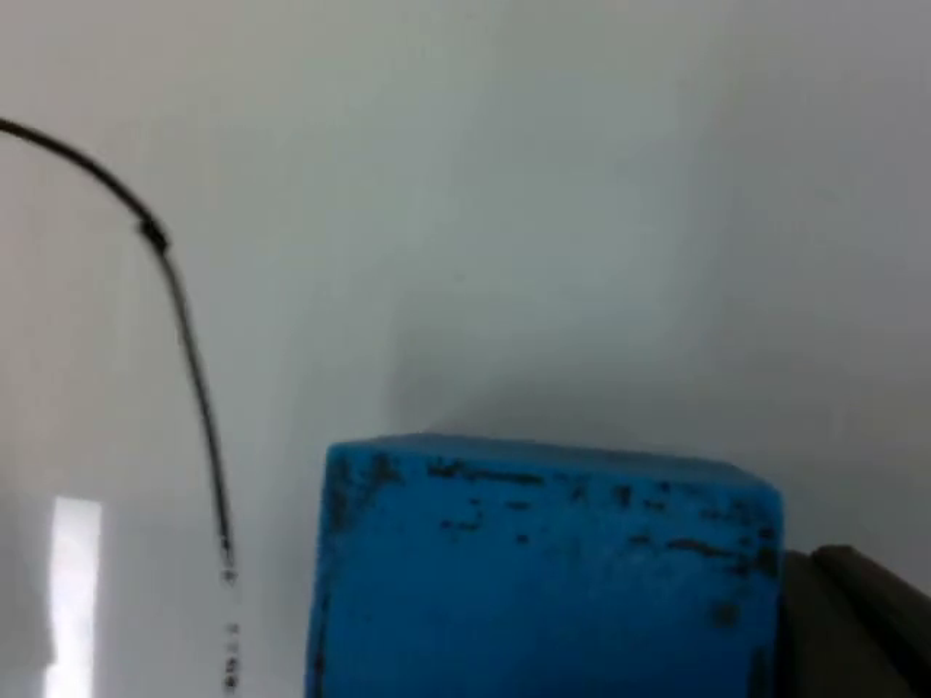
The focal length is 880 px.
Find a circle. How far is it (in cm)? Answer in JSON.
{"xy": [182, 320], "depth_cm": 16.7}
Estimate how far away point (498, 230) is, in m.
0.158
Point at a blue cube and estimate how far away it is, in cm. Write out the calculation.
Position in the image: (537, 567)
Edge pixels: (316, 566), (780, 566)
Size in pixels = 780 - 316 = 464 px
True size ~ 5.4 cm
Depth = focal length * true size / size in pixels = 880 * 5.4 / 464 = 10.2 cm
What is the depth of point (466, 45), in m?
0.161
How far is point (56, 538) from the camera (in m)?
0.169
